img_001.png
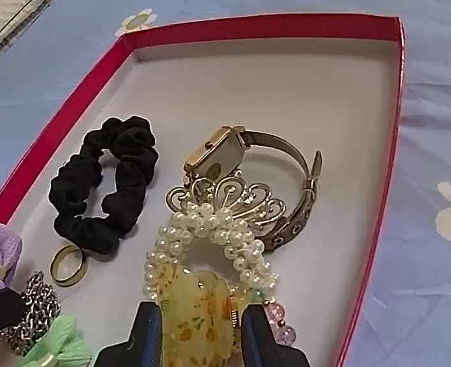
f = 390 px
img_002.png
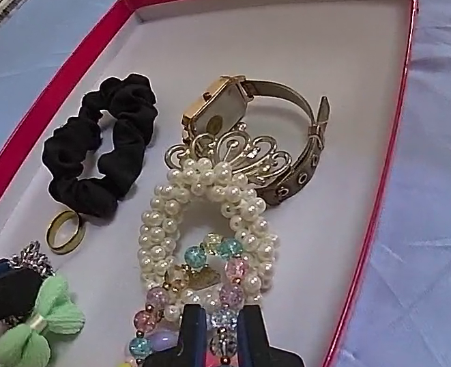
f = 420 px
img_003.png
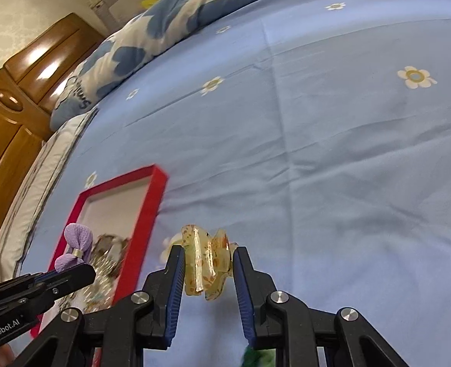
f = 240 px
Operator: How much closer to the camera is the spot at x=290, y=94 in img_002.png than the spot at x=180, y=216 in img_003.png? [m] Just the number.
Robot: 0.076
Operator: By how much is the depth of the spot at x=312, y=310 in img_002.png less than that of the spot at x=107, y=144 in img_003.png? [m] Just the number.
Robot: 0.380
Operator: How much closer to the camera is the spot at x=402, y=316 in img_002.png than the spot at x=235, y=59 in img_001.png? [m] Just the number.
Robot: 0.141
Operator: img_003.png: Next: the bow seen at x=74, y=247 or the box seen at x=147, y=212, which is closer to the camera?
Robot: bow
